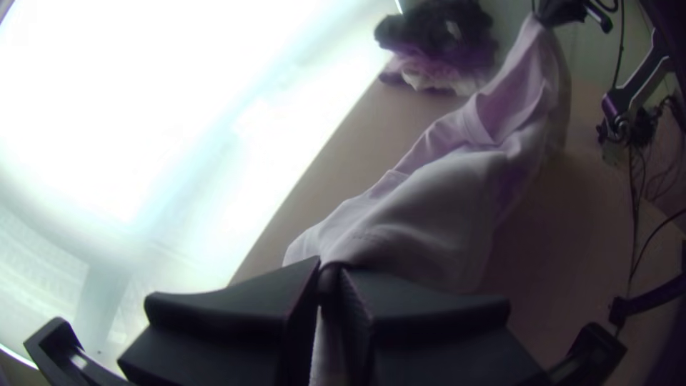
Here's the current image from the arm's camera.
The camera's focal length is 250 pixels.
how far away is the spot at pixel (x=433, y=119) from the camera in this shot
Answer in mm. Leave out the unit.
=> 496
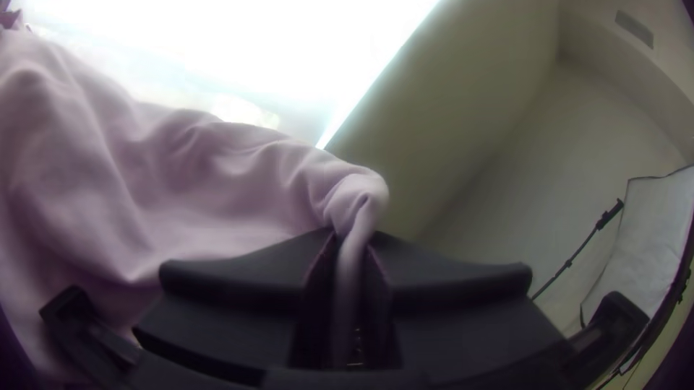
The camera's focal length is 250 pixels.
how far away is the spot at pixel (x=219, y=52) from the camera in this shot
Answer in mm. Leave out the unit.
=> 353
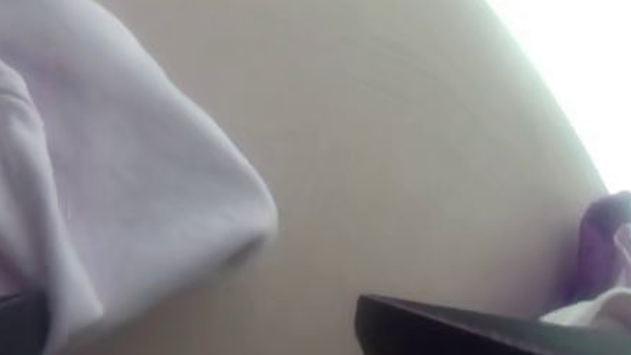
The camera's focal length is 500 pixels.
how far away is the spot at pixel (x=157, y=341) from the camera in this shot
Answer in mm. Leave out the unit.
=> 148
